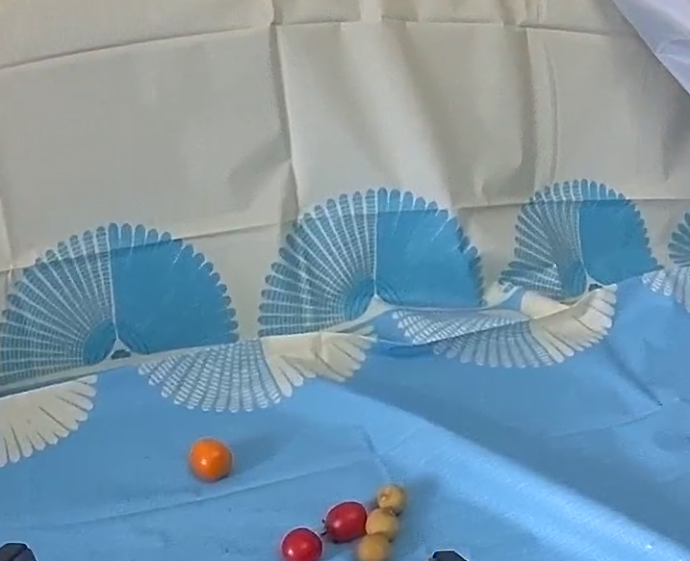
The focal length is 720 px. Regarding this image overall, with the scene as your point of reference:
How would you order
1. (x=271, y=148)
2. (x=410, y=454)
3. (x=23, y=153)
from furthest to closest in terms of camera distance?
1. (x=271, y=148)
2. (x=23, y=153)
3. (x=410, y=454)

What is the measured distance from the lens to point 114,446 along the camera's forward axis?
652 mm

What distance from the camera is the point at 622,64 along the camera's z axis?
86.9 cm

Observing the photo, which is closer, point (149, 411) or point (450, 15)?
point (149, 411)

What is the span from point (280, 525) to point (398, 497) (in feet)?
0.321

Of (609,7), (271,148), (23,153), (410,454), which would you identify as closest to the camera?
(410,454)

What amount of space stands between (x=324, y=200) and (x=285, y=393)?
0.718 feet

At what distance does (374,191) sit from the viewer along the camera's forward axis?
79.0cm

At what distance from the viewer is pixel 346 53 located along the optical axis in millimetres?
759

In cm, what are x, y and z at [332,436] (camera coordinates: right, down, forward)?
(-1.0, 14.0, 64.4)

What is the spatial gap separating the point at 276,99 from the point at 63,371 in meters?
0.374

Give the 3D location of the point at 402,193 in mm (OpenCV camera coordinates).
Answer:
(64, -95, 790)

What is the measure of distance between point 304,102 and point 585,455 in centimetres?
45.3

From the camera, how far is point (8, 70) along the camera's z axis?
670mm

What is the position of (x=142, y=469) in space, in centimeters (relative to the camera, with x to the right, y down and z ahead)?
(-18.3, 17.0, 62.2)

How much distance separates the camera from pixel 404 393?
2.295 feet

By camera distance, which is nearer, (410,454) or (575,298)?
(410,454)

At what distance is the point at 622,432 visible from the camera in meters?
0.628

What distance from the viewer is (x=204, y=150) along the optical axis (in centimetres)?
74.6

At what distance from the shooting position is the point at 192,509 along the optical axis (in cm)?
57.1

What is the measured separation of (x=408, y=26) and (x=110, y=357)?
1.625ft

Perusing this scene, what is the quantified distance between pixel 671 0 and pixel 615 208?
28.2 cm

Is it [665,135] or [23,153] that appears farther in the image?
[665,135]
